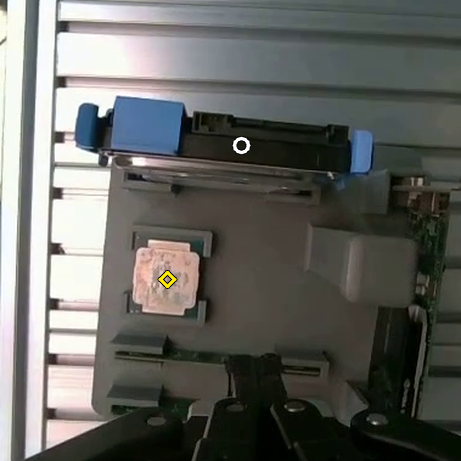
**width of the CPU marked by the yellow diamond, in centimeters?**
My estimate is 4.5 cm.

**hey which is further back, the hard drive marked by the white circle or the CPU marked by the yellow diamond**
The CPU is further.

